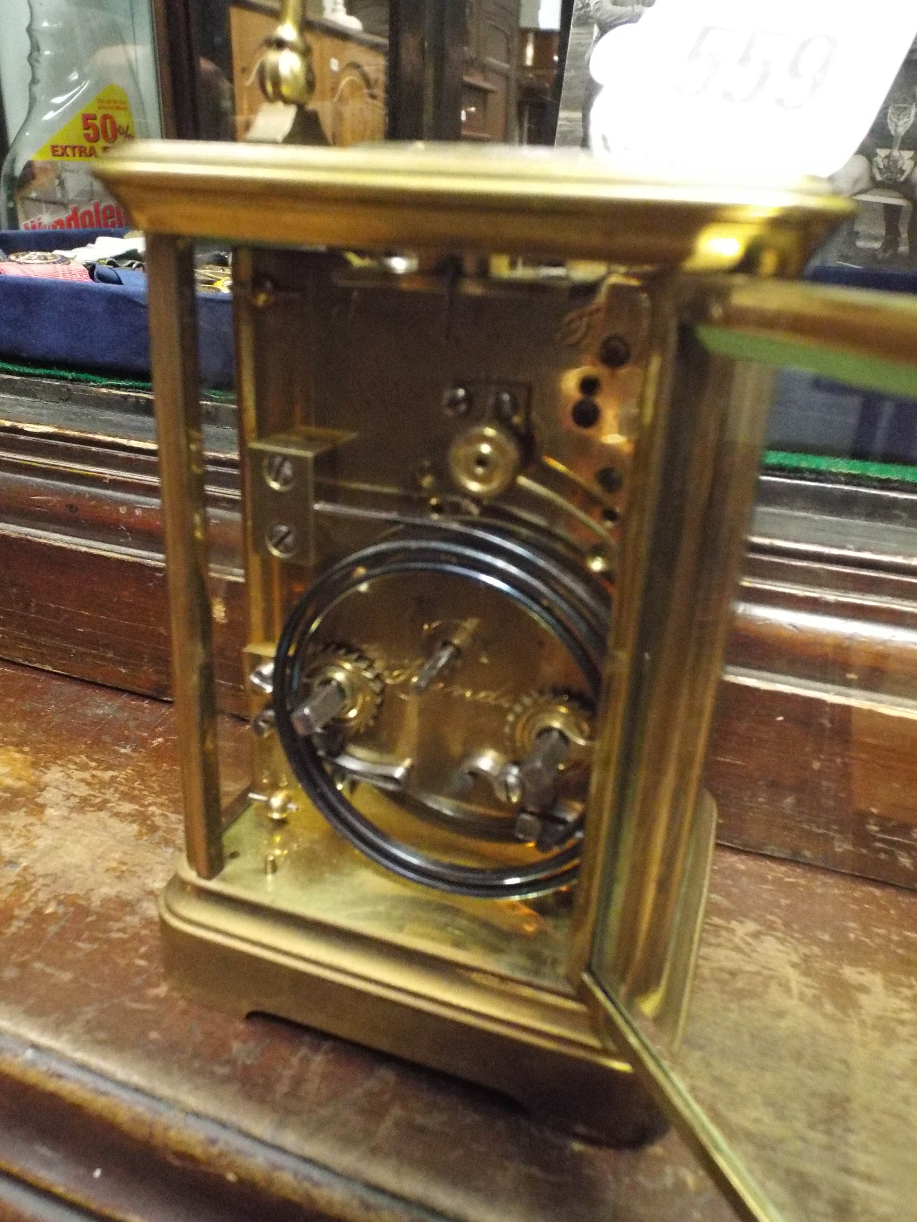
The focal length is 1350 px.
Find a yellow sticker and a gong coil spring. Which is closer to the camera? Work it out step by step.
Yellow sticker: pixel (92, 129), depth ≈ 45.6 cm
Gong coil spring: pixel (487, 567), depth ≈ 19.0 cm
Comparison: 19.0 < 45.6
Closer to the camera: gong coil spring
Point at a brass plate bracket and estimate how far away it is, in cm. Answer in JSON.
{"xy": [290, 490], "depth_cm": 20.1}
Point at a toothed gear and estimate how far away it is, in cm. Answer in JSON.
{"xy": [350, 681], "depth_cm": 20.6}
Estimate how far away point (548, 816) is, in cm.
19.9
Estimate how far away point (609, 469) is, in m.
0.188
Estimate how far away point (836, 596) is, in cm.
24.2
